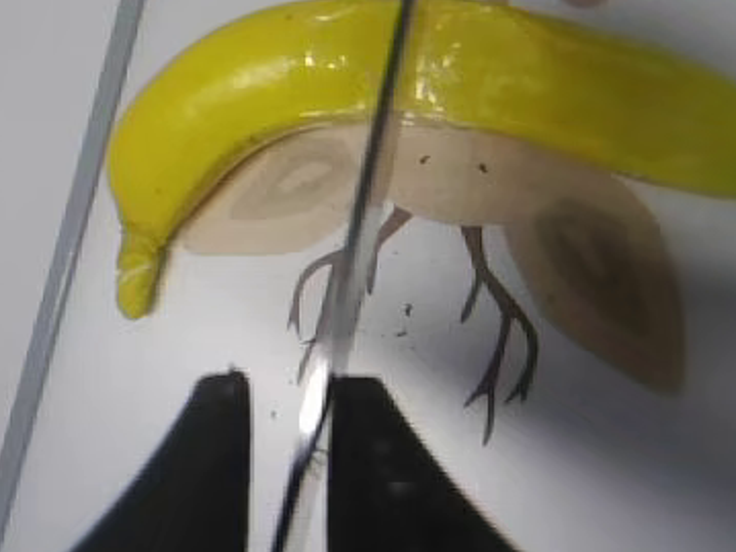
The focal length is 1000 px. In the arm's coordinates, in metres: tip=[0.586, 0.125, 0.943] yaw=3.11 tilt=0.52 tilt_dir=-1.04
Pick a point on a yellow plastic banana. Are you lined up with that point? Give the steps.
Yellow plastic banana: at (624, 105)
Where the gripper would land: (453, 352)
Error right in the picture: about 0.044 m
Error up in the picture: about 0.062 m
Picture right, in the arm's axes = (cos(yaw), sin(yaw)) = (cos(3.11), sin(3.11)) = (-1.000, 0.032)
Picture up, in the arm's axes = (-sin(yaw), cos(yaw)) = (-0.032, -1.000)
Move = error right * picture right + error up * picture up = 0.044 * (-1.000, 0.032) + 0.062 * (-0.032, -1.000) = (-0.046, -0.061) m
Target = tip + move = (0.586, 0.125) + (-0.046, -0.061) = (0.540, 0.064) m
Length of the move = sqrt((-0.046)^2 + (-0.061)^2) = 0.076 m
Lined up (within 0.02 m)? 0.076 >= 0.02, so no
